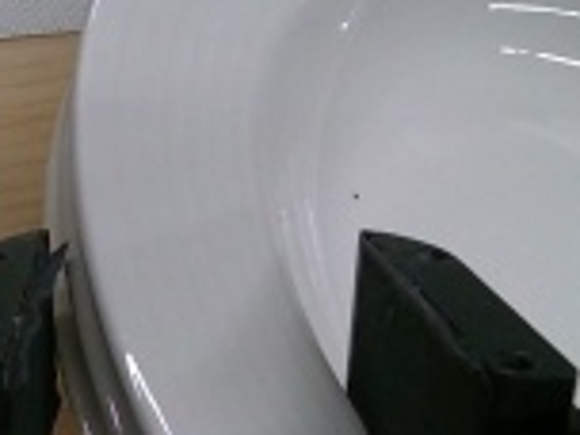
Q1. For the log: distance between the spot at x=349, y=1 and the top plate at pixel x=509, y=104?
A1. ~5.4 cm

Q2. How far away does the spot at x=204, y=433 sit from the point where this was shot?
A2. Maybe 8.1 cm.

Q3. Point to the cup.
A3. I can't spot any cup.

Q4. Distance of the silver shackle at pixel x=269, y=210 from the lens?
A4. I can't tell, because I don't see any silver shackle.

